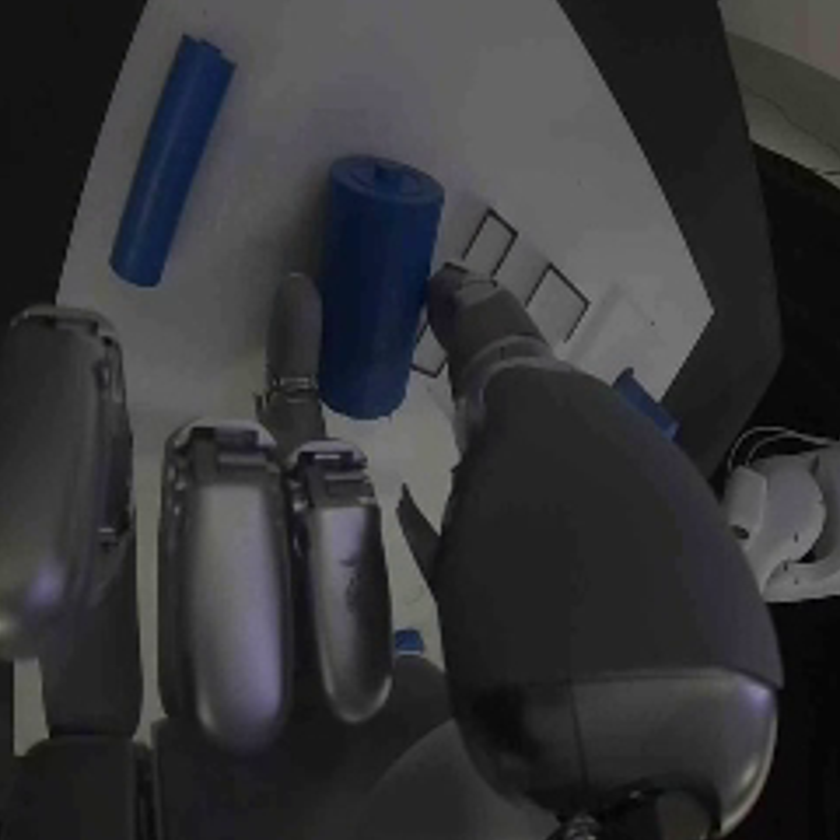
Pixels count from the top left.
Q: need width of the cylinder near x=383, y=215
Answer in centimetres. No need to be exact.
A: 3
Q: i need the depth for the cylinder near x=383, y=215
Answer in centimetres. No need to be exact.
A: 12
